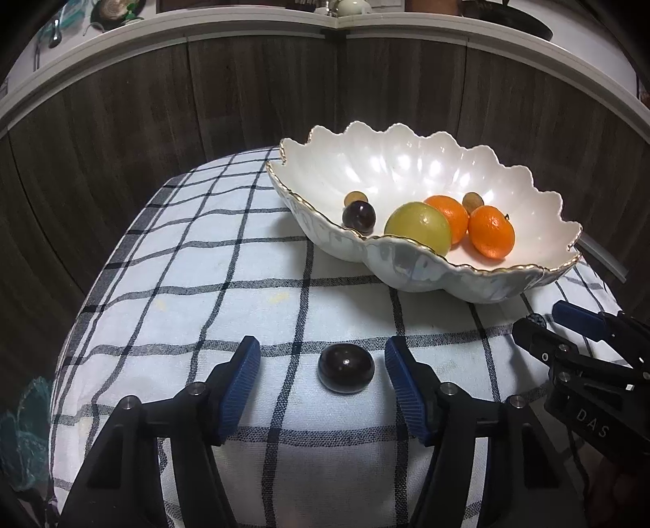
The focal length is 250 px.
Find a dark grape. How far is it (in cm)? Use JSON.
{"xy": [345, 368], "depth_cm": 11.1}
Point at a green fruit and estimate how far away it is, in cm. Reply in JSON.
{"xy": [419, 232], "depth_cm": 14.5}
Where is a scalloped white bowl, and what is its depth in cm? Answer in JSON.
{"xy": [431, 280], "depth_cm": 11.4}
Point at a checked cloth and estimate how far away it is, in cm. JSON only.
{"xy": [211, 260], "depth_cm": 19.3}
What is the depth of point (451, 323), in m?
0.149
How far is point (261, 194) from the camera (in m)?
0.273
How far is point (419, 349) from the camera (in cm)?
13.8
